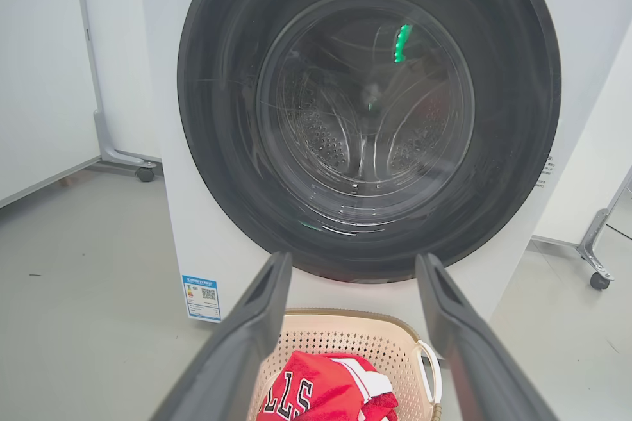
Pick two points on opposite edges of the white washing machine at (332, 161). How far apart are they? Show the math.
Actual size ≈ 56.6 cm
Endpoints: (163, 161), (565, 161)
Apparent size = 565 − 163 = 402 px
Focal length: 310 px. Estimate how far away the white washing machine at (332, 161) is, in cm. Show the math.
Distance from the camera = focal length × actual size / apparent size = 310 × 56.6 / 402 = 43.6 cm
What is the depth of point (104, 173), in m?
1.013
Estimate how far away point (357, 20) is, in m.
0.379
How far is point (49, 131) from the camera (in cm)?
83.5
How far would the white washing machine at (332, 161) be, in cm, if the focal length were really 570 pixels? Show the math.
Distance from the camera = focal length × actual size / apparent size = 570 × 56.6 / 402 = 80.3 cm
